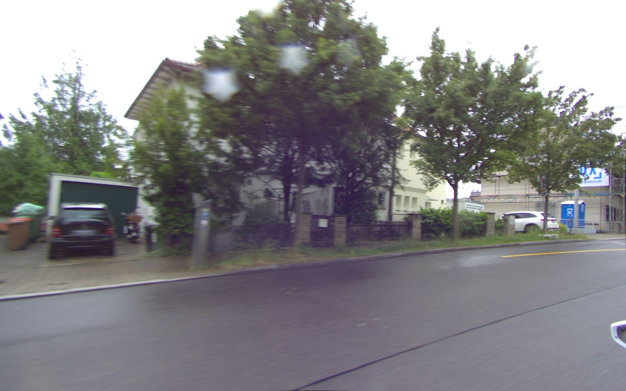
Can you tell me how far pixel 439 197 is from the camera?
22.3 m

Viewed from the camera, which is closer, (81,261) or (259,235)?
(81,261)

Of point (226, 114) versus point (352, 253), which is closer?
point (226, 114)

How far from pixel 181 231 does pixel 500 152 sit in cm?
1282

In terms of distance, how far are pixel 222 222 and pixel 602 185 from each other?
104 feet

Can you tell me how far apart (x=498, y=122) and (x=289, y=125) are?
8767 millimetres

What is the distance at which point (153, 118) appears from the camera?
348 inches

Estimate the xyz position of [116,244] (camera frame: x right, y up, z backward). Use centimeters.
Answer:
(-719, -163, -1157)

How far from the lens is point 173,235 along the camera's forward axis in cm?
1033

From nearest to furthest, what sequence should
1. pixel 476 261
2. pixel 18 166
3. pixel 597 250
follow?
pixel 476 261 → pixel 597 250 → pixel 18 166

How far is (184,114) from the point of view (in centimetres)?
1013

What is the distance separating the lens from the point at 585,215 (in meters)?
26.2

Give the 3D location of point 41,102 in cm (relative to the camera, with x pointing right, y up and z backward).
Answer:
(-2410, 807, -2826)

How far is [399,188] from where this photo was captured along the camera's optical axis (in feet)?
57.6

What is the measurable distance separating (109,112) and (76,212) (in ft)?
81.1

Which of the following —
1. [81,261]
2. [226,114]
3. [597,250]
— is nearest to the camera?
[226,114]

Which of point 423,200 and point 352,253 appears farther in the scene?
point 423,200

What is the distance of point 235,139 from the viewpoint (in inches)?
384

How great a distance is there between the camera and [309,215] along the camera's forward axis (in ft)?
43.0

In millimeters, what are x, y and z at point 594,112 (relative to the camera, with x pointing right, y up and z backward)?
(12648, 3699, -14559)

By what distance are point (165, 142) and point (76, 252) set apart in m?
4.48

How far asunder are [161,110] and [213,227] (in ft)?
12.8

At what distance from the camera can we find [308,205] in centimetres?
1556
